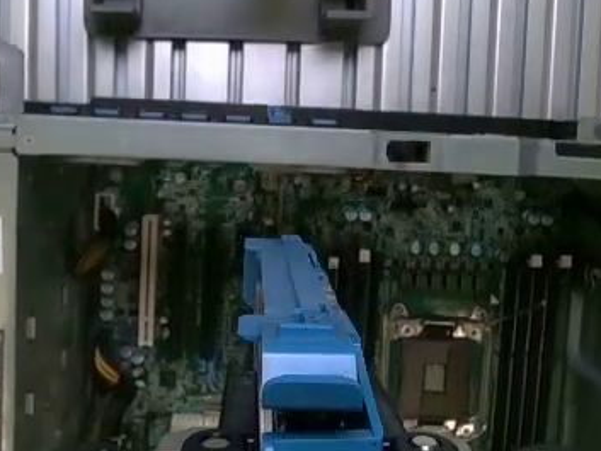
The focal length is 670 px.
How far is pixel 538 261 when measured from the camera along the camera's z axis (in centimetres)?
45.5

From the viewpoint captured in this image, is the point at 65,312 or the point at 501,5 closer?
the point at 65,312

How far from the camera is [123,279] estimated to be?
445mm

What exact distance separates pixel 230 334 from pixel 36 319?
0.16m

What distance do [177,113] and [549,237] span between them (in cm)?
26.6

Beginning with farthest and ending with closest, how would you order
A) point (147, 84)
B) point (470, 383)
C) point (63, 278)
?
1. point (470, 383)
2. point (147, 84)
3. point (63, 278)

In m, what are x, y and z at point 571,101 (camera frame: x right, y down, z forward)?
(0.189, -0.087, 0.478)

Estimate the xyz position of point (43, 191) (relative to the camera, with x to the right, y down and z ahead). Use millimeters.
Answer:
(-128, -17, 325)

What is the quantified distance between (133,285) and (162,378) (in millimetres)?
68

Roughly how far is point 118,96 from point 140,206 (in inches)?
3.05

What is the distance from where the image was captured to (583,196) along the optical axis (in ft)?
1.50

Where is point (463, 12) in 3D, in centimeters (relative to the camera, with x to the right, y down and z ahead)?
(11.2, -14.7, 46.4)

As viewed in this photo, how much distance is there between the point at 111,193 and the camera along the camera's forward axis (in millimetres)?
435

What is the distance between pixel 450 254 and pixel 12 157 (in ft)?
0.96

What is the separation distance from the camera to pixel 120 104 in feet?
1.42

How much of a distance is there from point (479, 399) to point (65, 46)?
37.3 centimetres

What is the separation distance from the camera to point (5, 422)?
30.3 cm

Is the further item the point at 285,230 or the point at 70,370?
the point at 285,230

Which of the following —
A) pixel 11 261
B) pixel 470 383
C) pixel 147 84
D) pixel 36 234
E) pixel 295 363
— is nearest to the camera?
pixel 295 363

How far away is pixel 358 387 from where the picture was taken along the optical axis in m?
0.12

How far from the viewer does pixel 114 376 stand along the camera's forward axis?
1.360 feet

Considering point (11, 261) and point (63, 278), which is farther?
point (63, 278)

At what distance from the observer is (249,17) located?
1.460ft
